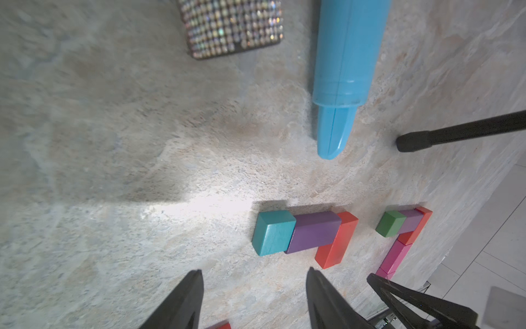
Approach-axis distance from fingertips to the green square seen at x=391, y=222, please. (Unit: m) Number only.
0.125
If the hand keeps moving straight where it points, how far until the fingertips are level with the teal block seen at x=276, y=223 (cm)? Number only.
4.6
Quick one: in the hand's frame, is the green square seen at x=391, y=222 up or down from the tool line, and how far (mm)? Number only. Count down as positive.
77
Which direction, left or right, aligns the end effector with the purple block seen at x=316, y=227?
right
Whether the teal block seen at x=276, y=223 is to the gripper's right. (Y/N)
Y
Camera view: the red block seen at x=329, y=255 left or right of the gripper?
right
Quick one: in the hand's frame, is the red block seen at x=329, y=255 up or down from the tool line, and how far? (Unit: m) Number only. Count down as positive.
0.076
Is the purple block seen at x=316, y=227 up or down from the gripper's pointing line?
down
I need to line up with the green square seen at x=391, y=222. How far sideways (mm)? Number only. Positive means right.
179
